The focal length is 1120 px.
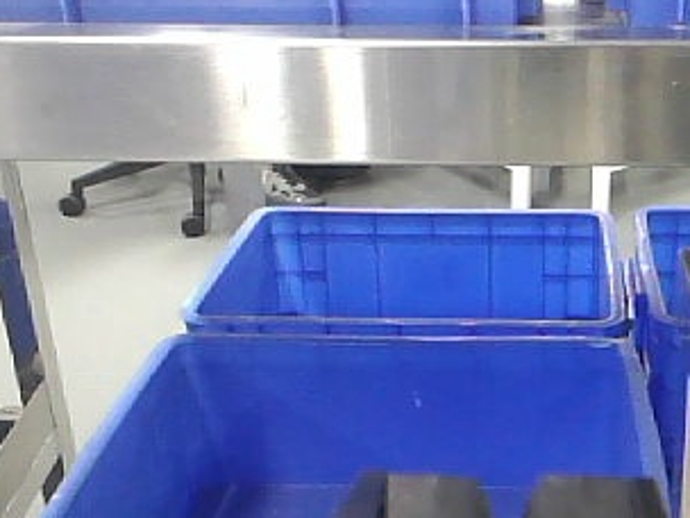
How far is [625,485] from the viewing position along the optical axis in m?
0.109

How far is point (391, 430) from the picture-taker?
1060 mm

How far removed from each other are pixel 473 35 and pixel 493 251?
2.529 feet

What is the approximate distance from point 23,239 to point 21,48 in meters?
0.868

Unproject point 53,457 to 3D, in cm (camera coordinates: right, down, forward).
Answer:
(-37.4, 25.8, 149.5)

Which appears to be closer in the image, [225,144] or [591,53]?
[591,53]

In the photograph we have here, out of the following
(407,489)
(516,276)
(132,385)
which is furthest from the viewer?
(516,276)

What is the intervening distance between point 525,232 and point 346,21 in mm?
740

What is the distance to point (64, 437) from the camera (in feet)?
4.892

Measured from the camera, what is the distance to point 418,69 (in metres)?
0.516

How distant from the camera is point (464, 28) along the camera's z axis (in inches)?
21.36

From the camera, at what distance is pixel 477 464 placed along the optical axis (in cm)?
107.7

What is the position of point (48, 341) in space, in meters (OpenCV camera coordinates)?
(-0.362, 0.103, 1.432)

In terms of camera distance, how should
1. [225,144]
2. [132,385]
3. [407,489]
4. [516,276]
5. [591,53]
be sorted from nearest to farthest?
1. [407,489]
2. [591,53]
3. [225,144]
4. [132,385]
5. [516,276]

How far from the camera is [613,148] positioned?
51.6cm

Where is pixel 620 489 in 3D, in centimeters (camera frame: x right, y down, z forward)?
(2.7, 2.3, 10.8)

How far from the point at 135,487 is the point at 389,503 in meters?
0.820

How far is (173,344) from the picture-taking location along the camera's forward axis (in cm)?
100.9

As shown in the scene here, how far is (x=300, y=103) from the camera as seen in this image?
0.530 m

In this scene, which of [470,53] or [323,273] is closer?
[470,53]

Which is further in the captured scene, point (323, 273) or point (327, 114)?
point (323, 273)

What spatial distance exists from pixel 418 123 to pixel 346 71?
0.134 ft

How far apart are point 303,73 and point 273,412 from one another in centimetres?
58.2
